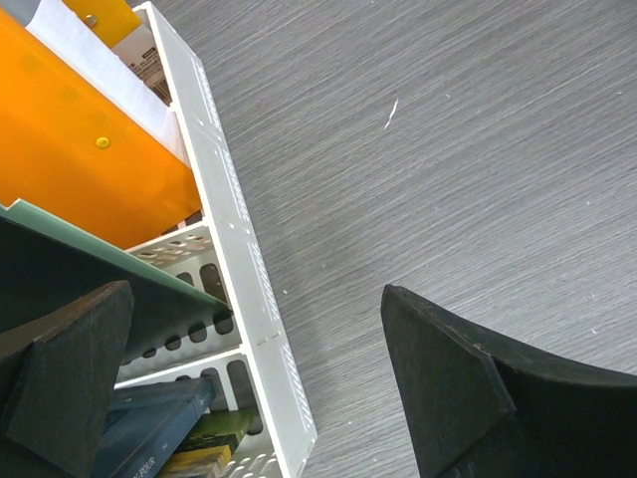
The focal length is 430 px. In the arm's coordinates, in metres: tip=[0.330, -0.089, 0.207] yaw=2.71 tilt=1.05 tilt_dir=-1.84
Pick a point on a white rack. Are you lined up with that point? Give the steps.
White rack: at (205, 356)
Spot straight below the gripper: (326, 300)
Error right in the image ~ -0.095 m
Error up in the image ~ -0.043 m
Image right, in the arm's axes = (cos(yaw), sin(yaw)) = (cos(2.71), sin(2.71)) = (-0.908, 0.418)
Image up, in the arm's axes = (-sin(yaw), cos(yaw)) = (-0.418, -0.908)
Move = error right * image right + error up * image up = -0.095 * (-0.908, 0.418) + (-0.043) * (-0.418, -0.908) = (0.104, -0.001) m
Goal = tip + move = (0.330, -0.089) + (0.104, -0.001) = (0.434, -0.090) m
Distance to move = sqrt(0.104**2 + (-0.001)**2) = 0.104 m
Lined up (within 0.02 m)? 0.104 >= 0.02, so no
